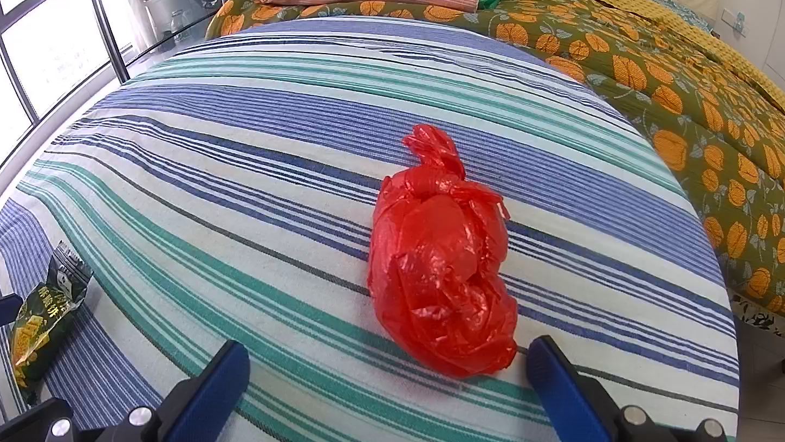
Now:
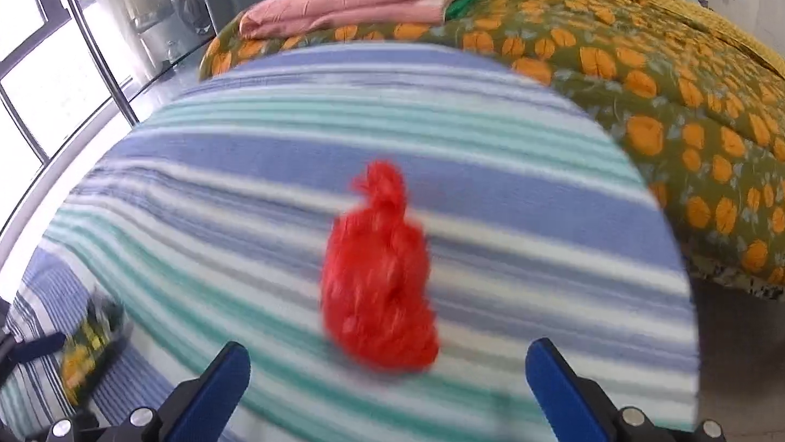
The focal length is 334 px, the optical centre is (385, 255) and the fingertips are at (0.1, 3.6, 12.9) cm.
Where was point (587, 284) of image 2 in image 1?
[646, 285]
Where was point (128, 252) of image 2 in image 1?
[108, 207]
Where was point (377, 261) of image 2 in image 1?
[455, 226]
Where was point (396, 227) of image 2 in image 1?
[469, 191]
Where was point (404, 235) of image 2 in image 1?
[480, 201]
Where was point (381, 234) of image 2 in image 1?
[452, 196]
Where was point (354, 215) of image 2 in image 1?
[412, 174]
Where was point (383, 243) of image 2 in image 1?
[458, 207]
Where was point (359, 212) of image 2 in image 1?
[418, 172]
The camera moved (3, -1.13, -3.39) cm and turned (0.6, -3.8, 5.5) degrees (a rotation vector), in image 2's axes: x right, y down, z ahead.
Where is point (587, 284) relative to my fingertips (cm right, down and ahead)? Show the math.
Match in image 1: (646, 285)
Lens distortion: too large to triangulate
Depth by eye ≈ 15.1 cm
Right of the camera ≈ 10.6 cm
Down from the camera ≈ 1.5 cm
From the fingertips = (right, down, depth) − fingertips = (10.6, 1.5, 15.1) − (0.1, 3.6, 12.9) = (10.5, -2.1, 2.2) cm
Between the fingers? no
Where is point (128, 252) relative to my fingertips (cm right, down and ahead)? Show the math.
Match in image 1: (108, 207)
Lens distortion: too large to triangulate
Depth by eye ≈ 21.4 cm
Right of the camera ≈ -21.0 cm
Down from the camera ≈ -0.3 cm
From the fingertips = (right, down, depth) − fingertips = (-21.0, -0.3, 21.4) − (0.1, 3.6, 12.9) = (-21.1, -3.9, 8.5) cm
Between the fingers? no
